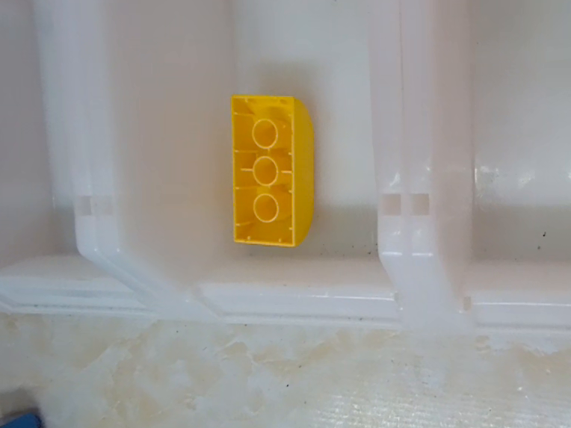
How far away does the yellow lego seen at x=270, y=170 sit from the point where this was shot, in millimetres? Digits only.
249
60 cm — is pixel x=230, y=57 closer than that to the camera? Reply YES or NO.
YES.
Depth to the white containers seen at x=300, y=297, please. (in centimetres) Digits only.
22.4
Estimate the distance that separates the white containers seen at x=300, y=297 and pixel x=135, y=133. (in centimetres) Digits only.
8.6
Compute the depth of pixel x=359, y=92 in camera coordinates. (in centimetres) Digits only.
24.5
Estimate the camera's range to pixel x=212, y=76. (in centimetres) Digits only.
26.0
